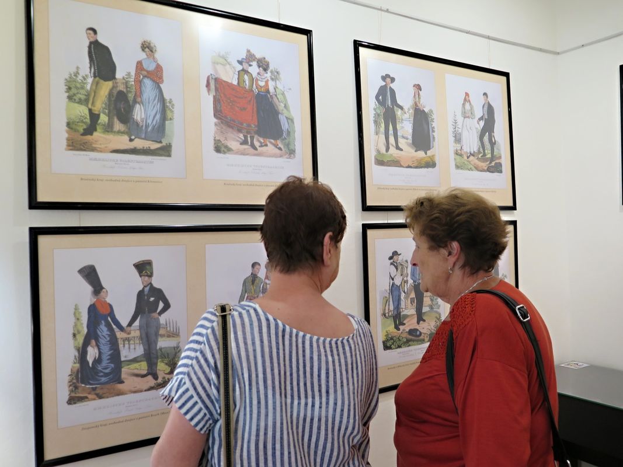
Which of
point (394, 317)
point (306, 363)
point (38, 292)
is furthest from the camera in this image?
point (394, 317)

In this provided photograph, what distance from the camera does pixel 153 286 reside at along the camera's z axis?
1.63 meters

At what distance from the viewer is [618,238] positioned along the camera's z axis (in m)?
2.62

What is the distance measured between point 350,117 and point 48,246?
1.24 m

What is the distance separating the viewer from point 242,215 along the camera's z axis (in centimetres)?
183

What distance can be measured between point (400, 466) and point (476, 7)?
219 centimetres

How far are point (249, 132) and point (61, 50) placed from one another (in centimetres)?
64

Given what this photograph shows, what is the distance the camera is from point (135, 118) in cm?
162

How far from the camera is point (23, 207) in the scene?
147cm

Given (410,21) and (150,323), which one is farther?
(410,21)

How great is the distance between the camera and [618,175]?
2.62m

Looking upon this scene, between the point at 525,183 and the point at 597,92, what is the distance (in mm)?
620

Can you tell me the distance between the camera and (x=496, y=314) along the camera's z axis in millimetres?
1144

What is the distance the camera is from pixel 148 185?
5.38 ft

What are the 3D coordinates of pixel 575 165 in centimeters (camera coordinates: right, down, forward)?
(147, -38, 280)

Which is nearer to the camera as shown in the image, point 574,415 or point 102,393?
point 102,393

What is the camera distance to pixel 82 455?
1501 millimetres

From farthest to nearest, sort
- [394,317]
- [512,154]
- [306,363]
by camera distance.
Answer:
[512,154] > [394,317] > [306,363]

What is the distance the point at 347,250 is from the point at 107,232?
944mm

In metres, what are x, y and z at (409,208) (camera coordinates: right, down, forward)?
(0.28, -0.07, 1.44)

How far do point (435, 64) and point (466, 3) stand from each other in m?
0.41

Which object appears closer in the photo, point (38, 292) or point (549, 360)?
point (549, 360)

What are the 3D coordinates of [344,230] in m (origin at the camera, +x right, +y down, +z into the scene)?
(0.07, -0.01, 1.08)
